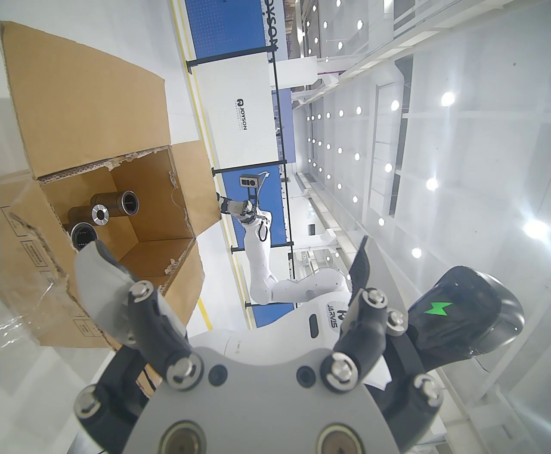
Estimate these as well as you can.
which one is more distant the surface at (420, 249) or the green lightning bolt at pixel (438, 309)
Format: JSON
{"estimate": "surface at (420, 249)"}
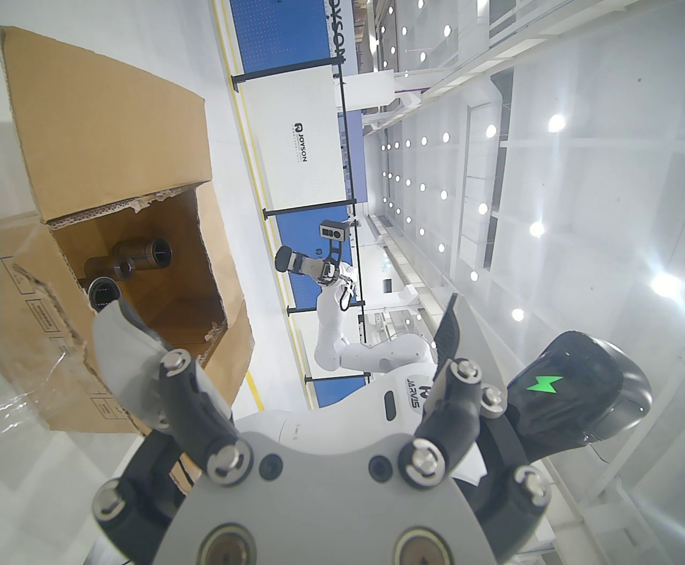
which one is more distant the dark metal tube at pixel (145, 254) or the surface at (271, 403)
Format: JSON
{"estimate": "surface at (271, 403)"}
